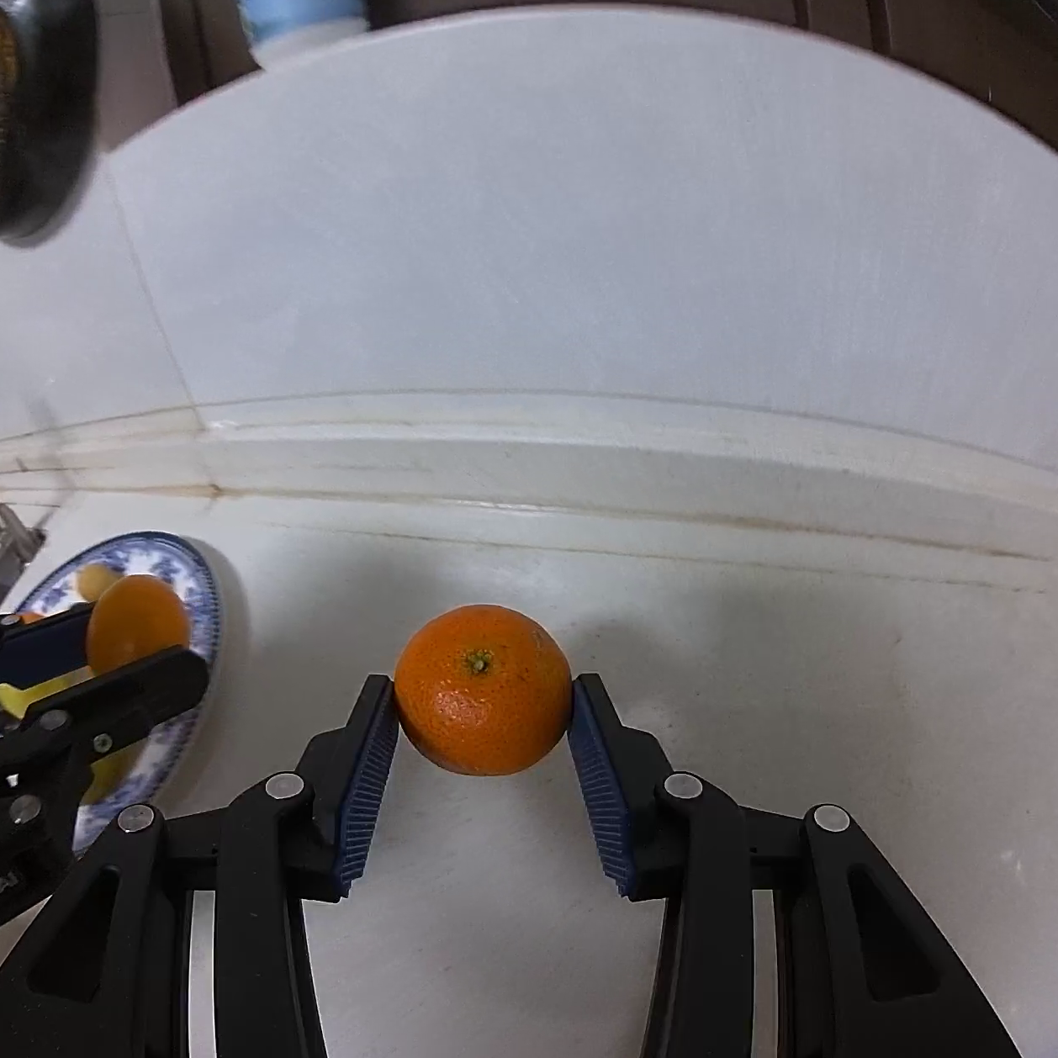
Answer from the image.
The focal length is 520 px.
Q1. Considering the location of the small orange fruit at (140, 616), what displacement along the camera's left/right, up/down and forward/back would the bigger orange at (481, 681) need to reach it? Measure in inches.
A1. left: 3.8in, then up: 0.3in, then forward: 0.8in

Q2. Is the bigger orange at (481, 681) narrow enough for a parallel gripper with a 2in stroke? Reply YES or NO.
A2. YES

Q3. If the blue-and-white plate at (163, 556) is the reference, is the bigger orange at (481, 681) closer to the camera or farther away?
A3. closer

Q4. In the photo, is the bigger orange at (481, 681) right or left of the blue-and-white plate at (163, 556)?
A4. right

